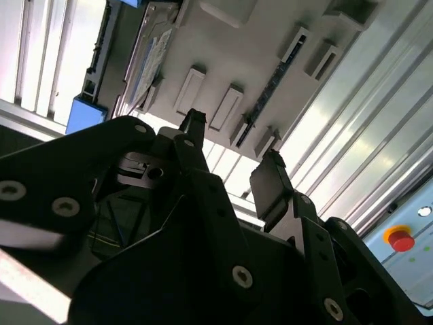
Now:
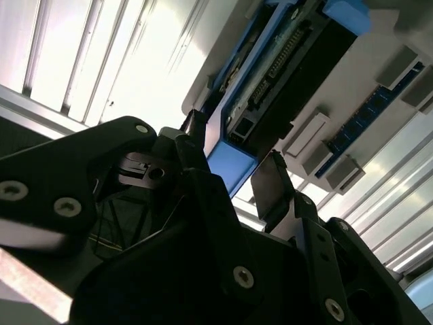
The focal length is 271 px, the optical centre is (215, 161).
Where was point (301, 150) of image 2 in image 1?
[223, 124]
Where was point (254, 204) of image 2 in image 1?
hidden
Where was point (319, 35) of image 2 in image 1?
[119, 9]
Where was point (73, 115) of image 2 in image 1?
[25, 104]
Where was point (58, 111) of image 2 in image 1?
[12, 102]
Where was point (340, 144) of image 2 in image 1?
[254, 115]
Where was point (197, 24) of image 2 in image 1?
hidden
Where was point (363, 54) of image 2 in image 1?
[260, 32]
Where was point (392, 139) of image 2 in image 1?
[308, 110]
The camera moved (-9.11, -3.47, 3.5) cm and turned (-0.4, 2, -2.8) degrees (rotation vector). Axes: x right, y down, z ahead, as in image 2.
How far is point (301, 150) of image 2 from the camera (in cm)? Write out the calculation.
In image 1: (223, 124)
Lens distortion: small
Without the rotation = (223, 124) rotated by (0.4, -2, 2.8) degrees = (215, 122)
Shift in x = 215 - 301 = -86 px
Pixels from centre = 215 - 215 = 0 px
Depth = (focal length × move right - pixels from centre × move ahead) / shift = (271 × (-9.11) - 0 × 3.5) / (-86) = (-2468.81 - 0) / (-86) = -2468.81 / (-86) = 28.7 cm
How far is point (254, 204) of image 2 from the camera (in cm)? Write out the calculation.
In image 1: hidden, so can't triangulate
Depth ≈ 34.8 cm
